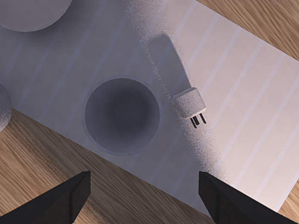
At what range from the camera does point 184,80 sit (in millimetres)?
252

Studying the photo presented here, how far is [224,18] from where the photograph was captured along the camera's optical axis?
0.813ft

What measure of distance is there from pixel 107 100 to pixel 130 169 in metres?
0.105

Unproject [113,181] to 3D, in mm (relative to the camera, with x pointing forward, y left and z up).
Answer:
(258, 49, -95)

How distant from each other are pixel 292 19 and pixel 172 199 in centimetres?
28.7

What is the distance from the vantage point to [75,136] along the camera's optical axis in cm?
25.4

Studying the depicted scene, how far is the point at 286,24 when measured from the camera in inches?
9.82

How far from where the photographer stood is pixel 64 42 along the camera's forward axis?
0.248 metres

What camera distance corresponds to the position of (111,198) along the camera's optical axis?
0.260 metres

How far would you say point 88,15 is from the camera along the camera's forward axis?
9.68 inches

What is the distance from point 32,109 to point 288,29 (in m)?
0.354

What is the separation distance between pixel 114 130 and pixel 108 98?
37mm

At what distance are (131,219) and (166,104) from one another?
0.164 metres

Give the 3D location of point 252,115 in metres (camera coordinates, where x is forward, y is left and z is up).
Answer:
(0.255, -0.138, -0.005)

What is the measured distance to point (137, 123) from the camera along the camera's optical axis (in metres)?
0.250

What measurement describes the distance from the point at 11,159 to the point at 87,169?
10.3 centimetres

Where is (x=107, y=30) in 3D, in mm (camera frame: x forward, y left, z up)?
(247, 55, 106)

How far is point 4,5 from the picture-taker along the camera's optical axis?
0.236 metres
